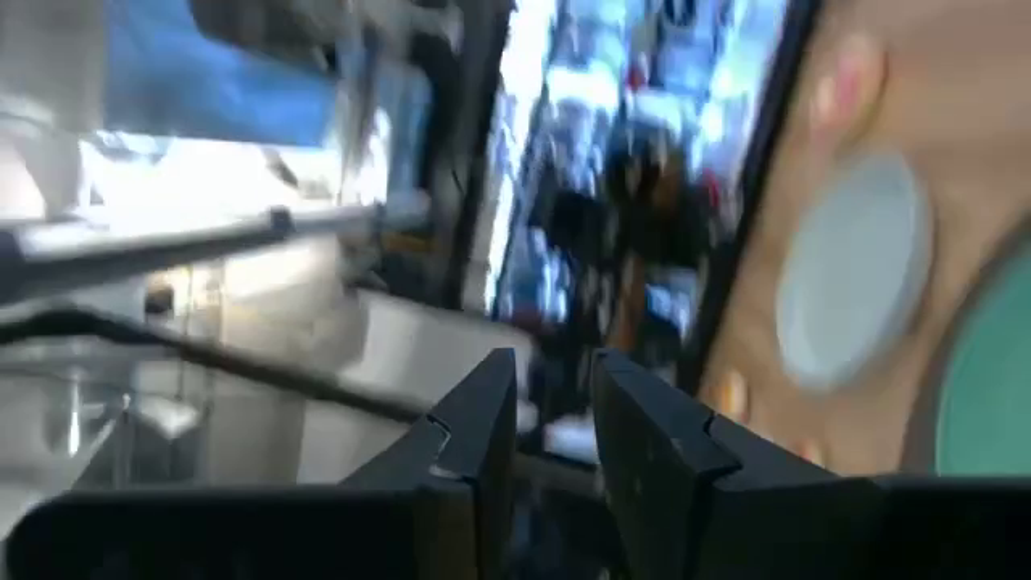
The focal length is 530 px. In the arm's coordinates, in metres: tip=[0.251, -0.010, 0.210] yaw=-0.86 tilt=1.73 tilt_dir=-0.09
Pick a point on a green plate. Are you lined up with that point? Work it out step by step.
Green plate: at (983, 437)
Where the gripper would land, going straight down: right of the image
Offset right in the image ≈ 0.062 m (measured parallel to the ground, though from here the point appears left of the landing spot)
Offset up in the image ≈ 0.156 m
Image right, in the arm's axes = (cos(yaw), sin(yaw)) = (cos(-0.86), sin(-0.86)) = (0.652, -0.758)
Image up, in the arm's axes = (-sin(yaw), cos(yaw)) = (0.758, 0.652)
Move = offset right · image right + offset up · image up = 0.062 · (0.652, -0.758) + 0.156 · (0.758, 0.652) = (0.159, 0.055) m
Goal = tip + move = (0.251, -0.010) + (0.159, 0.055) = (0.410, 0.045) m
Distance to move = √(0.159² + 0.055²) = 0.168 m
Lined up (within 0.02 m)? 0.168 ≥ 0.02, so no
